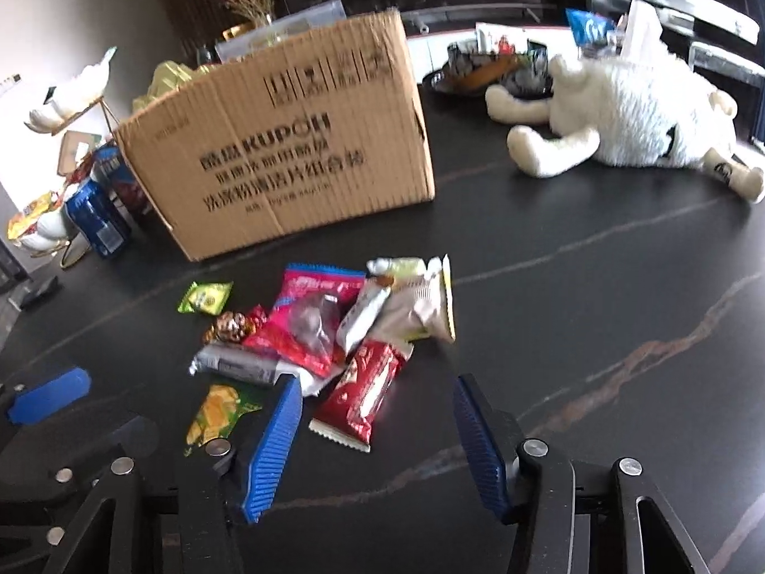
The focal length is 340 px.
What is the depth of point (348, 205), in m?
0.262
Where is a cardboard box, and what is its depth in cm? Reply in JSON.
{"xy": [310, 131], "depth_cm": 21.4}
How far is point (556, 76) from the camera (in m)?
0.246
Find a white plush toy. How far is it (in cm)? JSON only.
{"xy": [616, 111], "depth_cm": 21.2}
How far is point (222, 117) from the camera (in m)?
0.197
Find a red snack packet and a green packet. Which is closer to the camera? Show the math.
Red snack packet: at (344, 419), depth: about 15.6 cm
Green packet: at (202, 298), depth: about 24.6 cm
Depths: 15.6 < 24.6
Closer to the camera: red snack packet
